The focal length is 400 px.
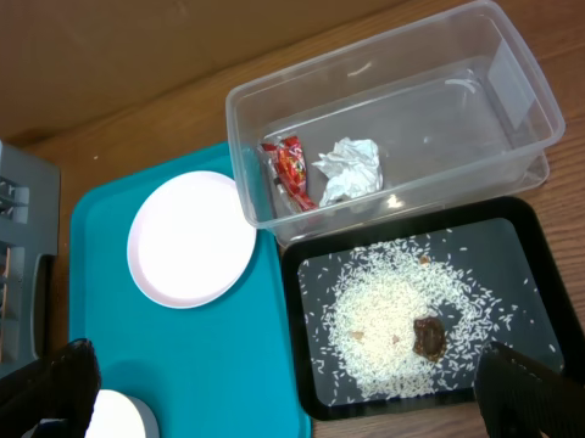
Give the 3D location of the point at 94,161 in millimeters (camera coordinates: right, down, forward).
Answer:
(-324, -95, 639)

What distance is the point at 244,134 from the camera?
1.572ft

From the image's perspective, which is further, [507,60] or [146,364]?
[146,364]

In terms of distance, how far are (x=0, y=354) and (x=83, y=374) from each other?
510mm

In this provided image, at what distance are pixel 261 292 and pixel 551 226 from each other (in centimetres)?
33.0

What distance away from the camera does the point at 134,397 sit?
0.483 m

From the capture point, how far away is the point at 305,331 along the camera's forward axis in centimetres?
45.4

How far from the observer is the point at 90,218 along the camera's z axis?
596mm

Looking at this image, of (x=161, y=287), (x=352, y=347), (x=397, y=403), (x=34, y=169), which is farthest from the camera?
(x=34, y=169)

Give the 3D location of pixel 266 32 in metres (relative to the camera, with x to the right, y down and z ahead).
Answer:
(-0.039, -0.276, 0.580)

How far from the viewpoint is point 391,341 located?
1.395ft

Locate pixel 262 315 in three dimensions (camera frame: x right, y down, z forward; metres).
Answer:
(-0.036, 0.116, 0.475)

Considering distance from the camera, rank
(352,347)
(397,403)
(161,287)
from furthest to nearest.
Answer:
(161,287) → (352,347) → (397,403)

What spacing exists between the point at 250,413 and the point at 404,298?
213 millimetres

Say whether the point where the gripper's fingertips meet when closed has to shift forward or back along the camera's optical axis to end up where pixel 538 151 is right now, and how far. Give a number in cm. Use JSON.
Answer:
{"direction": "forward", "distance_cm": 26.9}

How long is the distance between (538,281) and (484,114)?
0.673 ft

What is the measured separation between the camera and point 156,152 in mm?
609

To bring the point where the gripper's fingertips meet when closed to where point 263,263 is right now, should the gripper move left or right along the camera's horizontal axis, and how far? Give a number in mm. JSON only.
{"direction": "left", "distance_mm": 34}

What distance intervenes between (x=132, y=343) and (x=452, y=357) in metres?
0.386

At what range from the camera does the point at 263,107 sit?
50.3 centimetres

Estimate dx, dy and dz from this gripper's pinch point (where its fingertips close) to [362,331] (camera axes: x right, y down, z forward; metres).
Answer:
(0.079, 0.090, 0.342)

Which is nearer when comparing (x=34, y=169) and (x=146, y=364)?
(x=146, y=364)

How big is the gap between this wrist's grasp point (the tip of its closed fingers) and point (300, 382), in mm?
357

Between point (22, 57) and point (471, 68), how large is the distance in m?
0.600

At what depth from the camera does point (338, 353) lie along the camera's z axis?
1.434 feet

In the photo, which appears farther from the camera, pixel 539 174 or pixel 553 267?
pixel 539 174

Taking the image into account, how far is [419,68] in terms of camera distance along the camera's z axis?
50.4 centimetres
